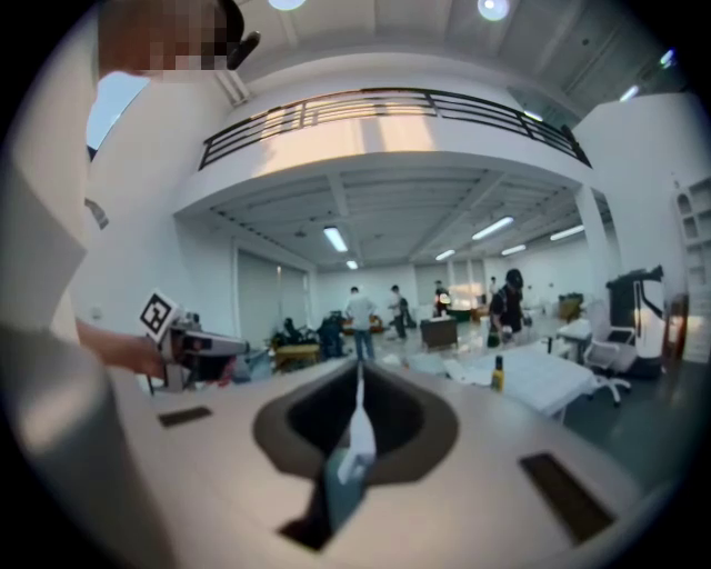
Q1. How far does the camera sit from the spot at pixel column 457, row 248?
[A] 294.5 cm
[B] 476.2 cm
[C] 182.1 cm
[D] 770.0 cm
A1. B

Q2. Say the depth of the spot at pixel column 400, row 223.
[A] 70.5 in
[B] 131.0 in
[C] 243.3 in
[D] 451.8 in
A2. B

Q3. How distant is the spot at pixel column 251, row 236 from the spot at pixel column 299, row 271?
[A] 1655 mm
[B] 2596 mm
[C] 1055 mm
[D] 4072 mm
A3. B

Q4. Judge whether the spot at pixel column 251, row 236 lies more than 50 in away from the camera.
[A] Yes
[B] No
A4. A

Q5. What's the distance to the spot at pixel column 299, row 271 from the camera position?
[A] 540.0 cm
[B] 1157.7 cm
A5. A

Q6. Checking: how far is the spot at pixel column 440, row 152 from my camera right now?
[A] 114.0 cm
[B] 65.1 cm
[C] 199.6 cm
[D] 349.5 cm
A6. A

